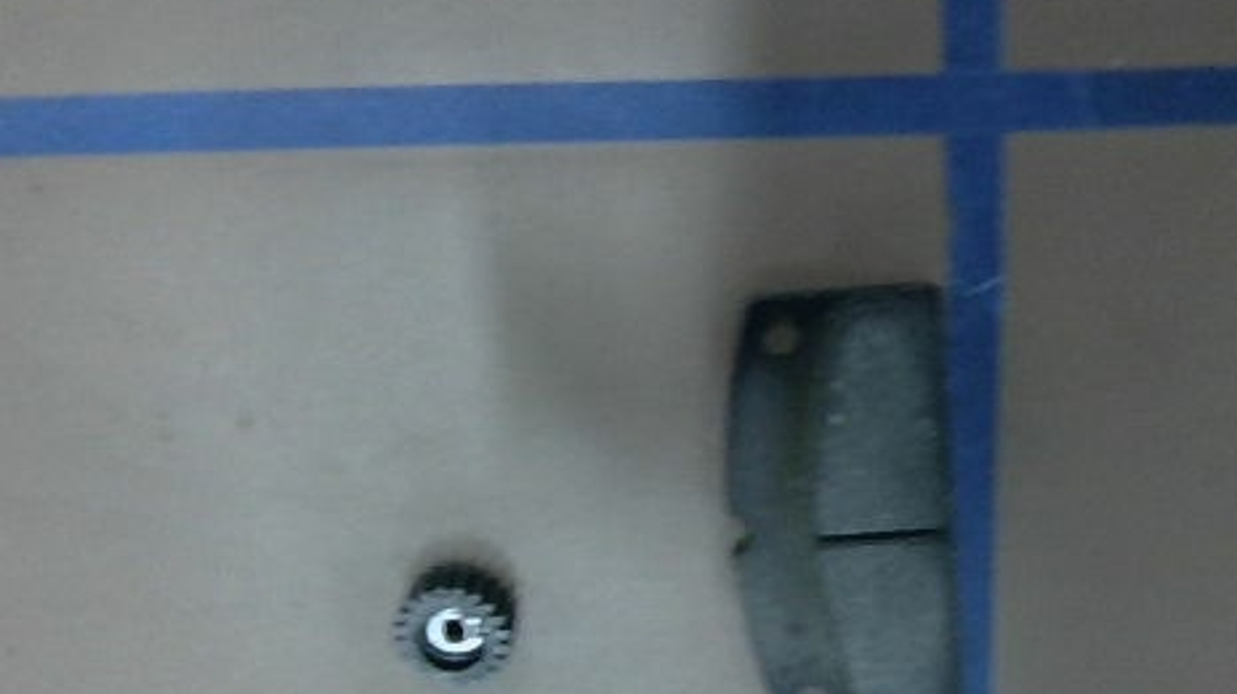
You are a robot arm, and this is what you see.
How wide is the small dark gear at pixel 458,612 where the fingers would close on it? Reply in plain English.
roughly 2.1 centimetres
